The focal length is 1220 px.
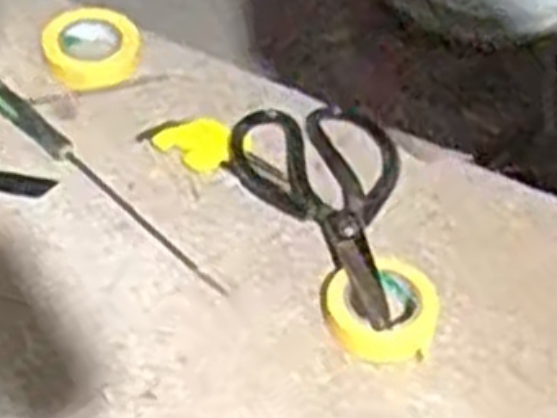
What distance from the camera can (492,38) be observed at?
233.4cm

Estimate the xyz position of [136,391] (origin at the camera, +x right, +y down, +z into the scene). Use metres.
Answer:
(-0.078, 0.100, 0.666)

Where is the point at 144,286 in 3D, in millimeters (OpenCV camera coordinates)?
(-79, 46, 718)

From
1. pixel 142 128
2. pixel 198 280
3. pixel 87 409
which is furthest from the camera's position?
pixel 142 128

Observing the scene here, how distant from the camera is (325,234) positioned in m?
0.736

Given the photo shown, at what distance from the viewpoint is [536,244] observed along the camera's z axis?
748 mm

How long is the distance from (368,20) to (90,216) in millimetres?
1719

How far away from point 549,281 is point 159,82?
0.288 metres

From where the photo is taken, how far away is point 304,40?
2429mm

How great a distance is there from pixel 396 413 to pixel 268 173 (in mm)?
187

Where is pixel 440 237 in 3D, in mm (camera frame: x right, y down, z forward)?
(97, 17, 745)

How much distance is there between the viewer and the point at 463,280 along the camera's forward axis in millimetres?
725

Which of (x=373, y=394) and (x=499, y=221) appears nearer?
(x=373, y=394)

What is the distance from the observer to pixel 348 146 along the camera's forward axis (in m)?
0.791

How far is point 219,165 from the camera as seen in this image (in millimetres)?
782

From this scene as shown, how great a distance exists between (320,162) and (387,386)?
166mm

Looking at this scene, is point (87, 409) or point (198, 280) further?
point (198, 280)

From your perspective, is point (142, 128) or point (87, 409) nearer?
point (87, 409)

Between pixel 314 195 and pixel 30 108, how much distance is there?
0.194 m

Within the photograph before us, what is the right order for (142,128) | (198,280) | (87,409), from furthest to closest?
(142,128)
(198,280)
(87,409)

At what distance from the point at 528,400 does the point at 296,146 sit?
8.76 inches

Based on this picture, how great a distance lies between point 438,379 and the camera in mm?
682

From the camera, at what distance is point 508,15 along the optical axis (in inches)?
91.34
